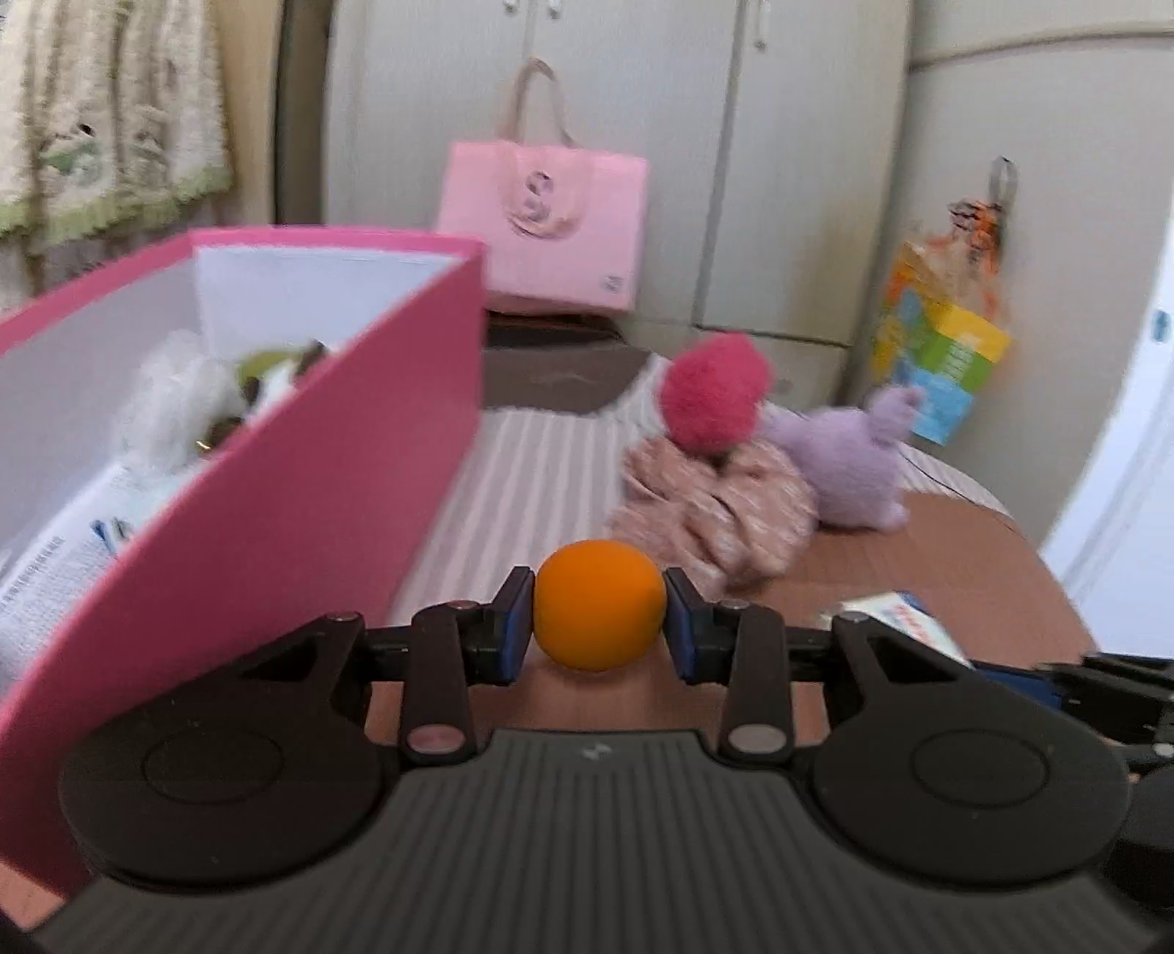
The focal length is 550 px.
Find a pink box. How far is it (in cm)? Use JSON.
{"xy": [312, 514], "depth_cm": 12.0}
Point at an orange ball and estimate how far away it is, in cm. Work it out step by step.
Pixel: (596, 591)
Endpoints: (599, 540), (599, 671)
Apparent span = 671 - 540 = 131 px
Real span ≈ 3.5 cm
Distance from the camera = focal length * real span / apparent span = 550 * 3.5 / 131 = 14.7 cm
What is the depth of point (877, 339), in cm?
79.8
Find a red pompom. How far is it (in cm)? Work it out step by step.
Pixel: (715, 389)
Endpoints: (689, 351), (744, 441)
Apparent span = sqrt((744 - 689)^2 + (441 - 351)^2) = 105 px
Real span ≈ 4.8 cm
Distance from the camera = focal length * real span / apparent span = 550 * 4.8 / 105 = 25.1 cm
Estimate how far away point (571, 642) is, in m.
0.135
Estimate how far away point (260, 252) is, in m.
0.258
